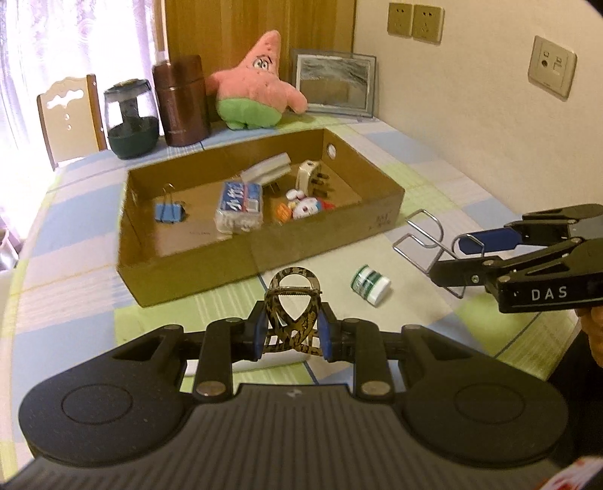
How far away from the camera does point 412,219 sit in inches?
15.48

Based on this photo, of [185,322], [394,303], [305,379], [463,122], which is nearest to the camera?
[305,379]

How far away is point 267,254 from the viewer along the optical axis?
29.9 centimetres

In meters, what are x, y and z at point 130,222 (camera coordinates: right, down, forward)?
(-0.206, -0.021, 0.314)

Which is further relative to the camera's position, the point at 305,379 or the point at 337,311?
the point at 337,311

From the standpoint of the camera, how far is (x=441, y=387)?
0.06m

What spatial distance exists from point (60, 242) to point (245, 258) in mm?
328

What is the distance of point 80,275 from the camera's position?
29.8cm

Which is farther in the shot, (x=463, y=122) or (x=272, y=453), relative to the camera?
(x=463, y=122)

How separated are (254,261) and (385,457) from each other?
267 mm

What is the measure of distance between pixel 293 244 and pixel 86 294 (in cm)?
26.7

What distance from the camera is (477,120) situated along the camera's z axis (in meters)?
0.43

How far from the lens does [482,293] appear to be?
11.45 inches

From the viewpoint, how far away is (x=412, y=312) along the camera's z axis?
0.28 meters

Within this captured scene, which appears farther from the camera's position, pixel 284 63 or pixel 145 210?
pixel 284 63

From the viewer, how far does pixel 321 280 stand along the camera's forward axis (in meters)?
0.31

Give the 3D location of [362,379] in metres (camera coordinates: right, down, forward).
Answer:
(0.017, 0.036, 0.064)

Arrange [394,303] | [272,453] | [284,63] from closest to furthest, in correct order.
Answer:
[272,453], [394,303], [284,63]

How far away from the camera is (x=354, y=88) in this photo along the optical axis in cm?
64.5

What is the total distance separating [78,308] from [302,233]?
28.8 cm

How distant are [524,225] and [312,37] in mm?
704

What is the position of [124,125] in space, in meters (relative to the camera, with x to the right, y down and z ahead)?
(-0.364, -0.246, 0.488)

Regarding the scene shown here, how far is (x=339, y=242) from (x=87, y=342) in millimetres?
321
